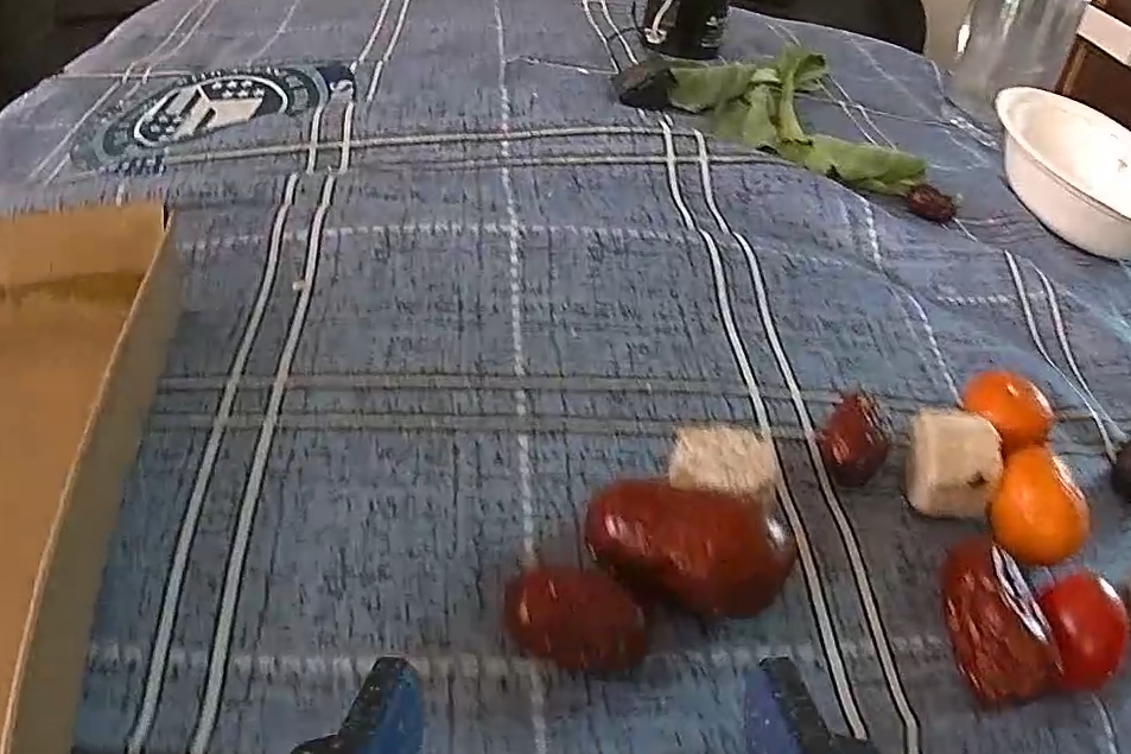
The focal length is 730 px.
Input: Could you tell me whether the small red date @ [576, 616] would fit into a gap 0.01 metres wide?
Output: No
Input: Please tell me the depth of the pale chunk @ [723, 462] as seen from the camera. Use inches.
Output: Around 6.9 inches
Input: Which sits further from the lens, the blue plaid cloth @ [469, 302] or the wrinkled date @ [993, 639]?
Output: The blue plaid cloth
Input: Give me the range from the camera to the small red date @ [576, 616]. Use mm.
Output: Around 143 millimetres
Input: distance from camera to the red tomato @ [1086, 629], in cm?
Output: Around 14.9 centimetres
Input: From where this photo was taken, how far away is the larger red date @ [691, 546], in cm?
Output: Around 15.0 centimetres
